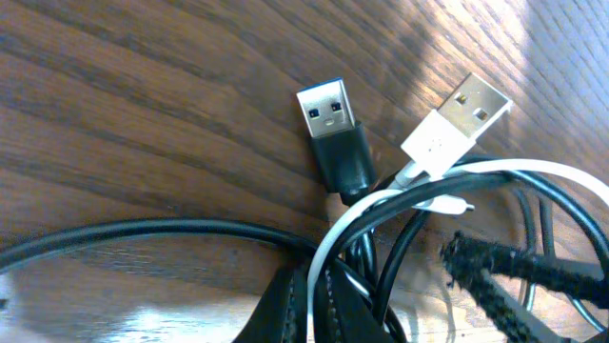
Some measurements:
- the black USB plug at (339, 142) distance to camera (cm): 8
